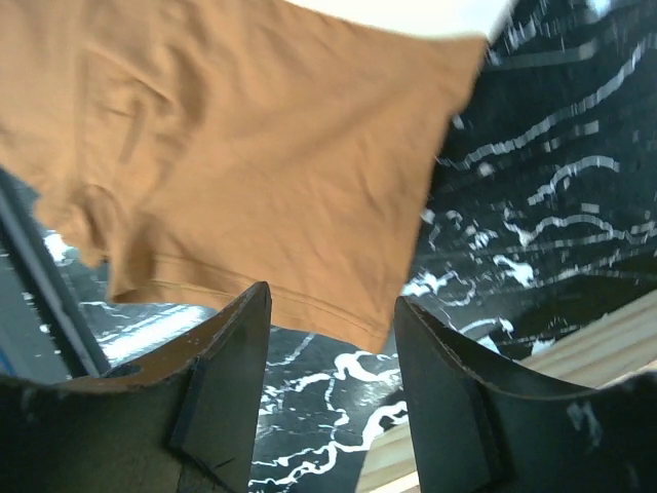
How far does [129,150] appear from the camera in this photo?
0.247 m

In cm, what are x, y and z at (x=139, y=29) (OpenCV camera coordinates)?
(-11.1, -12.7, 22.8)

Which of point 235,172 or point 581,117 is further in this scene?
point 235,172

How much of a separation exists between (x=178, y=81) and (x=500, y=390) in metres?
0.232

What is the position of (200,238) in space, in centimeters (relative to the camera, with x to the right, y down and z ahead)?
(-8.2, -0.8, 25.0)

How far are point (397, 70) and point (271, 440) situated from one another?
0.243m

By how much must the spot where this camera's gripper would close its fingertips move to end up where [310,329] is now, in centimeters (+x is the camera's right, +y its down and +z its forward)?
(-1.2, 2.8, 9.4)

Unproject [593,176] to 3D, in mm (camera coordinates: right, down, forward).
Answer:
(122, -35, 187)

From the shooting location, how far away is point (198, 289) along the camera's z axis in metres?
0.253

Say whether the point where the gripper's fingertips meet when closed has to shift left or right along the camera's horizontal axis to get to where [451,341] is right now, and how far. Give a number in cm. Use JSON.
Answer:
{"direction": "right", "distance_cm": 3.0}

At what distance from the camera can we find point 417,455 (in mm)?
110

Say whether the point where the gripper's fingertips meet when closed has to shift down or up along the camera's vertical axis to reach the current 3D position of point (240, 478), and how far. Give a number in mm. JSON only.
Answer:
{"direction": "down", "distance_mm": 40}

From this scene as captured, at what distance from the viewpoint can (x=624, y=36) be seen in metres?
0.172

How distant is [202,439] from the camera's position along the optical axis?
0.075m

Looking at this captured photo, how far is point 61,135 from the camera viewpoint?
26.1cm

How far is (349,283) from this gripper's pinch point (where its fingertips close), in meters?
0.081

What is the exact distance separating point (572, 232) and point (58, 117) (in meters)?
0.312

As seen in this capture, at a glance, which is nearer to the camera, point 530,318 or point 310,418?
point 530,318

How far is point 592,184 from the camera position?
187mm

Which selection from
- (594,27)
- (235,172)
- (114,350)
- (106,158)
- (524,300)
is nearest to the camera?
(594,27)

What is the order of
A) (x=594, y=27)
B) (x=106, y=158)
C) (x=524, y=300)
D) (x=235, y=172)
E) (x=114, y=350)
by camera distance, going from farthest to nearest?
(x=114, y=350) > (x=106, y=158) > (x=235, y=172) > (x=524, y=300) > (x=594, y=27)

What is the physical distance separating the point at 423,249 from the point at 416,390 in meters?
0.115

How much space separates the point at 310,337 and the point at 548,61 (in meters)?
0.191

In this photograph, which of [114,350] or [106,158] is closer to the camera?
[106,158]

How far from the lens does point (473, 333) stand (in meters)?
0.218

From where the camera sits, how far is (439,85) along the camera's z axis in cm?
19.2

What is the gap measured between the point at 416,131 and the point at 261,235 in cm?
10.5
